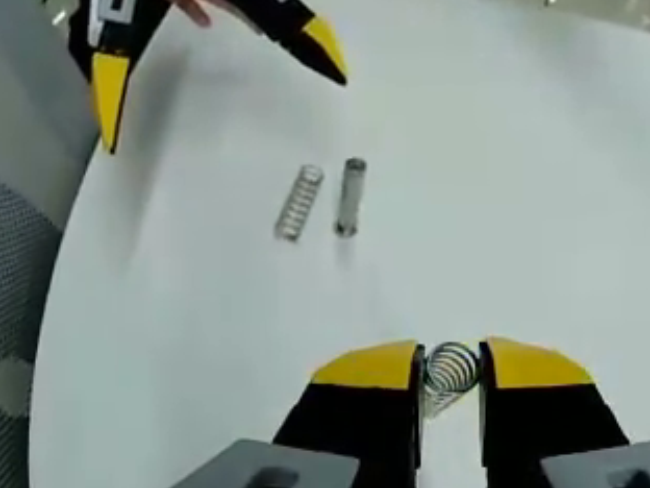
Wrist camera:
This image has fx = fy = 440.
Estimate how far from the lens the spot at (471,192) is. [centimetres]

30.1 centimetres

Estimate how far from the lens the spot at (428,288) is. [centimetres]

25.7 centimetres

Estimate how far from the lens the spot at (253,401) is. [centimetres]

21.6 centimetres

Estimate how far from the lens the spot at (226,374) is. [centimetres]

22.3 centimetres

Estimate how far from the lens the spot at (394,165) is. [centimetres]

30.9 centimetres

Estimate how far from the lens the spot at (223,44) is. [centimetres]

37.4 centimetres

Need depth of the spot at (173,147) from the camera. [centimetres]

30.2 centimetres

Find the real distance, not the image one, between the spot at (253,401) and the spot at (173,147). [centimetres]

18.3 centimetres

